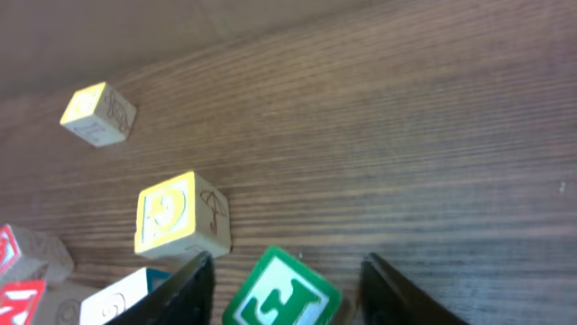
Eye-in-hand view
A tool is carried from the pale block at pixel x=99, y=116 straight over to the green block at pixel x=285, y=296. Does it head right or left in the picture?
Answer: right
A sideways reach starts at the pale block at pixel x=99, y=116 and ends at the green block at pixel x=285, y=296. Which image direction is that, right or left?
Answer: right
Would the yellow-faced block at pixel x=183, y=222 have to move leftward in the picture to reach its centre?
Answer: no
Would it be a mistake to say the green block at pixel x=285, y=296 is farther from the camera than the pale block at pixel x=99, y=116?
Answer: yes
